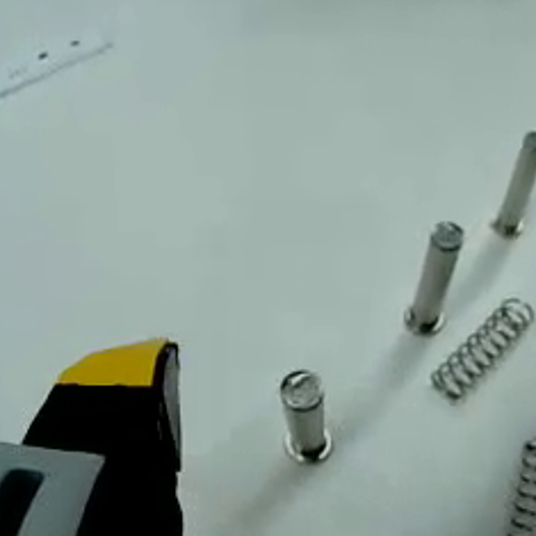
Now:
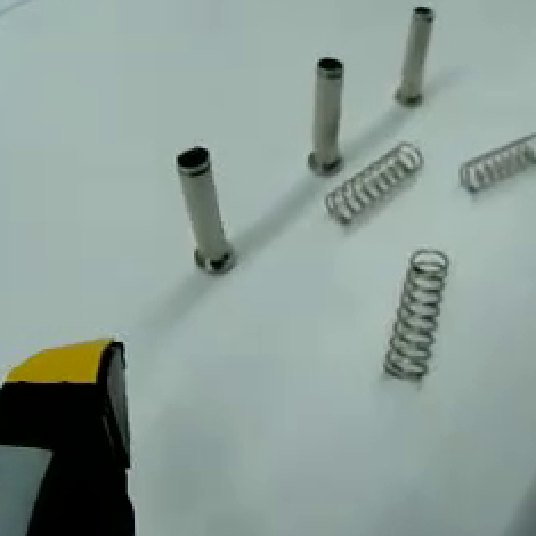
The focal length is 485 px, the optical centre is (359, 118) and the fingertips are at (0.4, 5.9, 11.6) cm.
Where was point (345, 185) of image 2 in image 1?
[452, 358]
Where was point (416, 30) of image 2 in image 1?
[525, 161]
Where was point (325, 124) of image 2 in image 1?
[431, 287]
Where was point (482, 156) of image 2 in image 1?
out of view
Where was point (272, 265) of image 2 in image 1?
[375, 452]
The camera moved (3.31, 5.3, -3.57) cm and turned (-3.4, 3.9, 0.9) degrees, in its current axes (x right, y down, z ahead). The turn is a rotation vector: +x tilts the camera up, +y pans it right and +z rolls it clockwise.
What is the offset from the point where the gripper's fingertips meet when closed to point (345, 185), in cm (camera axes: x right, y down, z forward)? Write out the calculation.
Match in image 1: (452, 358)
Lens distortion: too large to triangulate
Estimated depth ~ 22.2 cm
Right of the camera = (x - centre x) * depth / focal length = (345 - 359) * 22.2 / 485 = -0.6 cm
Down from the camera = (y - centre y) * depth / focal length = (185 - 118) * 22.2 / 485 = 3.1 cm
From the fingertips = (right, down, depth) - fingertips = (-0.6, 3.1, 22.2) - (0.4, 5.9, 11.6) = (-1.0, -2.8, 10.6) cm
Would the fingertips close on that exact spot? no
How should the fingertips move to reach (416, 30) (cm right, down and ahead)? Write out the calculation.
Match in image 1: (525, 161)
Lens distortion: small
Corrected for the turn = (525, 161) rotated by (3.4, -3.9, -0.9) degrees = (489, 129)
Disparity in y = 129 - 30 = 99 px
Pixels from centre = 129 - 118 = 11 px
Depth = (focal length * move down - pixels from centre * move ahead) / disparity = (485 * 5.3 - 11 * (-3.57)) / 99 = (2570.5 - (-39.27)) / 99 = 2609.77 / 99 = 26.4 cm
Right of the camera = (x - centre x) * depth / focal length = (416 - 359) * 26.4 / 485 = 3.1 cm
Down from the camera = (y - centre y) * depth / focal length = (30 - 118) * 26.4 / 485 = -4.8 cm
From the fingertips = (right, down, depth) - fingertips = (3.1, -4.8, 26.4) - (0.4, 5.9, 11.6) = (2.7, -10.7, 14.8) cm
Would the fingertips close on that exact spot? no
